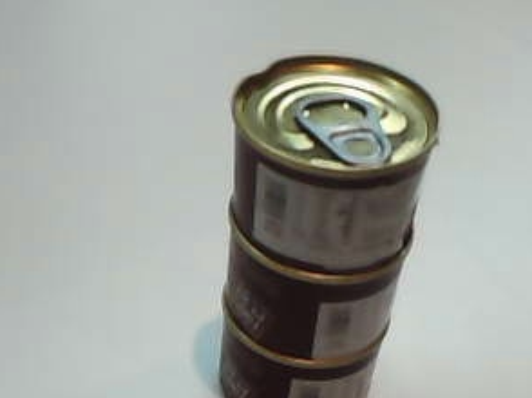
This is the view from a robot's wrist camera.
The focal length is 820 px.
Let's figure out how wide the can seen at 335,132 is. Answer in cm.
4.8 cm.

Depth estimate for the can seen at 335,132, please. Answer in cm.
20.9 cm.

